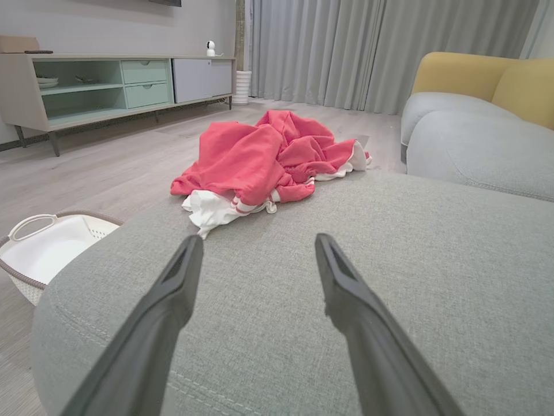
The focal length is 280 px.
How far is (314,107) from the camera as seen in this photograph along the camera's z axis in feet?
11.621

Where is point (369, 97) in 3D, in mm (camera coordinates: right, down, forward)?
(1107, -1324, 3498)

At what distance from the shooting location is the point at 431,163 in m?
0.880

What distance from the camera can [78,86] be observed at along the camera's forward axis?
150.8 centimetres

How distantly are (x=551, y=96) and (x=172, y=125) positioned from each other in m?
2.361

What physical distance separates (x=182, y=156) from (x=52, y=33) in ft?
3.600

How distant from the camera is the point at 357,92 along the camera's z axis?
3525mm

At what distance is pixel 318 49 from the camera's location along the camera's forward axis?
11.478 ft

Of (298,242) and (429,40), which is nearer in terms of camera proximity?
(298,242)

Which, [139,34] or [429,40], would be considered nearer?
[139,34]

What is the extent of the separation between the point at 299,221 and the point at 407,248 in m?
0.112

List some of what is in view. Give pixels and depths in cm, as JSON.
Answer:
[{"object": "yellow backrest", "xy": [523, 81], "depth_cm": 186.3}, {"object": "low cabinet", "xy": [119, 86], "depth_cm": 171.9}]

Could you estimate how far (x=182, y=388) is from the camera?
0.584 feet

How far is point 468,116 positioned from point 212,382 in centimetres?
144.5

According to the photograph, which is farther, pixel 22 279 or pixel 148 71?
pixel 148 71

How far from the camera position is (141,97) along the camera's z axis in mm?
1883

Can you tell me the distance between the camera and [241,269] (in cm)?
25.4

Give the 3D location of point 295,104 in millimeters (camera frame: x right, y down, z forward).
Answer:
(232, -1286, 3598)
